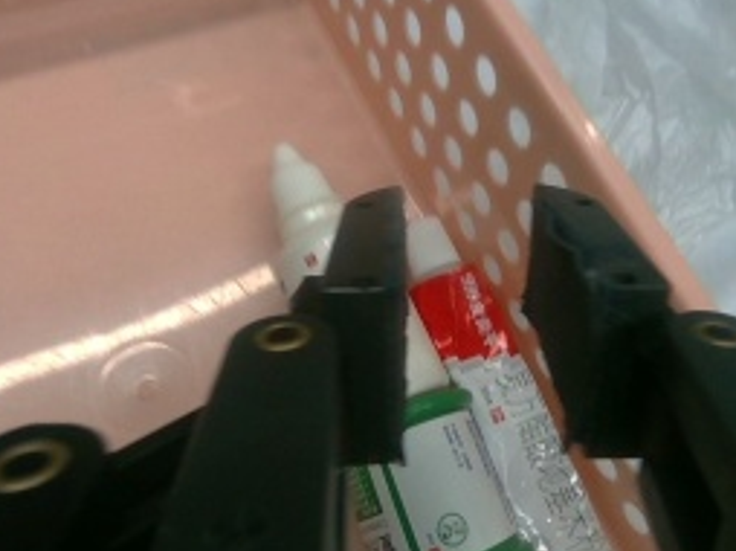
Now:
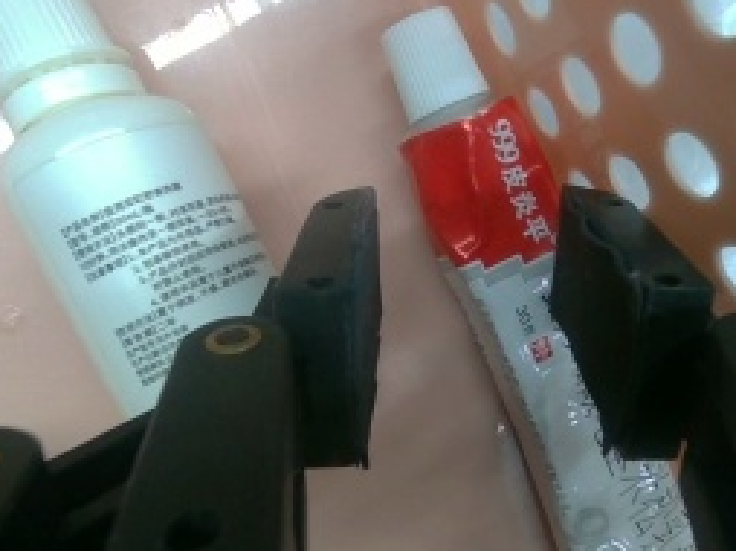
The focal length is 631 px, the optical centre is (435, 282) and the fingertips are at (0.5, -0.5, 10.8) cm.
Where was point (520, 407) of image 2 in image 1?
[484, 457]
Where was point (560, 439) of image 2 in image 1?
[513, 478]
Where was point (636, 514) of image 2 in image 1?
[572, 546]
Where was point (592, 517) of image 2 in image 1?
[540, 544]
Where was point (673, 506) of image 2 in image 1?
[601, 543]
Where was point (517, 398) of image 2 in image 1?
[483, 450]
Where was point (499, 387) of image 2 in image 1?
[471, 447]
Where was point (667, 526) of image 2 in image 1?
out of view
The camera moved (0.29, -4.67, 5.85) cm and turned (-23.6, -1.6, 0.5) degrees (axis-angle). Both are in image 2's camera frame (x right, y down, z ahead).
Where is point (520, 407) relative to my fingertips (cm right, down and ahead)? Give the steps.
Match in image 1: (484, 457)
Lens distortion: small
Without the rotation = (484, 457) rotated by (23.6, 1.6, -0.5) degrees = (501, 192)
Disparity in y = 192 - 407 = -215 px
Pixels from centre = 192 - 282 = -90 px
Depth = (focal length × move down - pixels from centre × move ahead) / disparity = (631 × (-4.67) - (-90) × 5.85) / (-215) = (-2946.77 - (-526.5)) / (-215) = -2420.27 / (-215) = 11.3 cm
Right of the camera = (x - centre x) × depth / focal length = (520 - 435) × 11.3 / 631 = 1.5 cm
Down from the camera = (y - centre y) × depth / focal length = (407 - 282) × 11.3 / 631 = 2.2 cm
Offset = (right, down, depth) - fingertips = (1.5, 2.2, 11.3) - (0.5, -0.5, 10.8) = (1.0, 2.7, 0.5) cm
Would closing now pinch that exact spot? no
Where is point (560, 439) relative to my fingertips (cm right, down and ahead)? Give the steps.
Match in image 1: (513, 478)
Lens distortion: small
Without the rotation = (513, 478) rotated by (23.6, 1.6, -0.5) degrees = (528, 211)
Disparity in y = 211 - 439 = -228 px
Pixels from centre = 211 - 282 = -71 px
Depth = (focal length × move down - pixels from centre × move ahead) / disparity = (631 × (-4.67) - (-71) × 5.85) / (-228) = (-2946.77 - (-415.35)) / (-228) = -2531.42 / (-228) = 11.1 cm
Right of the camera = (x - centre x) × depth / focal length = (560 - 435) × 11.1 / 631 = 2.2 cm
Down from the camera = (y - centre y) × depth / focal length = (439 - 282) × 11.1 / 631 = 2.8 cm
Offset = (right, down, depth) - fingertips = (2.2, 2.8, 11.1) - (0.5, -0.5, 10.8) = (1.7, 3.3, 0.3) cm
Would closing now pinch that exact spot? no
